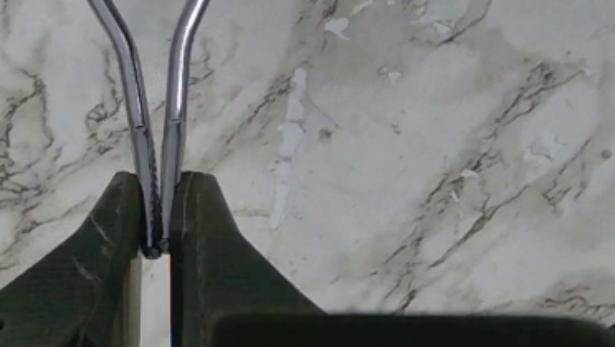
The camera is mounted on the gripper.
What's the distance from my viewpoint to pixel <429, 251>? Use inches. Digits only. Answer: 11.2
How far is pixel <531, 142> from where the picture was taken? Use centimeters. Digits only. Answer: 27.7
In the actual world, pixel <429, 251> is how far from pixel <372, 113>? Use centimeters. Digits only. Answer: 6.2
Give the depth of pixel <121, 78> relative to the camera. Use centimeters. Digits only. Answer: 22.6
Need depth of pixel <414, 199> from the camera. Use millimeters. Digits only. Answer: 273
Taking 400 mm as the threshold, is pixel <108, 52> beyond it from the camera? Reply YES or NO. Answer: NO
